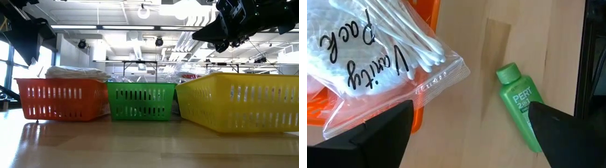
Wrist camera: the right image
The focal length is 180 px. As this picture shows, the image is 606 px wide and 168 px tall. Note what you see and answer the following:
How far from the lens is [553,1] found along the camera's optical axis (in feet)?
0.769

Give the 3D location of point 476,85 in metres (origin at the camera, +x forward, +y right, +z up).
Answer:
(0.207, 0.023, -0.002)

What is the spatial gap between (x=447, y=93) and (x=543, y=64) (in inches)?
5.11

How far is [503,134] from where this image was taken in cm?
21.4

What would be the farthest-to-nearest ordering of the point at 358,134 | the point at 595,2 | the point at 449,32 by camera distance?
the point at 595,2 > the point at 449,32 > the point at 358,134

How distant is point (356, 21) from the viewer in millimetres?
109

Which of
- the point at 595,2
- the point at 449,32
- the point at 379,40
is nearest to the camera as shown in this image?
the point at 379,40

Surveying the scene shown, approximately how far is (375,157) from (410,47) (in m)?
0.074

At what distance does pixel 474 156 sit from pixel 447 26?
152mm

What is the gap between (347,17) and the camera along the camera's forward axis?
10.7cm

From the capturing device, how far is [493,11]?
214mm

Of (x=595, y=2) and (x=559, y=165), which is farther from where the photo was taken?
(x=595, y=2)

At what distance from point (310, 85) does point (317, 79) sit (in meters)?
0.033

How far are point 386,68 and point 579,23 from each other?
10.26 inches

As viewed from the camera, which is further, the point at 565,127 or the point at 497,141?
the point at 497,141

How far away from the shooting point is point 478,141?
8.14 inches

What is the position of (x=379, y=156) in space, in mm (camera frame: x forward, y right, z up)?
(70, -30, -28)

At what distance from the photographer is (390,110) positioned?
91 mm

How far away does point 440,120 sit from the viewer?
19.7 cm

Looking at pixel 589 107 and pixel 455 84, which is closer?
pixel 455 84

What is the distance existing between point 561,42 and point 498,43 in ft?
0.301

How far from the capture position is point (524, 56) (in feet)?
0.731

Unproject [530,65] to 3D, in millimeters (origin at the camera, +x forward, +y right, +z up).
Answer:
(225, 93, 23)
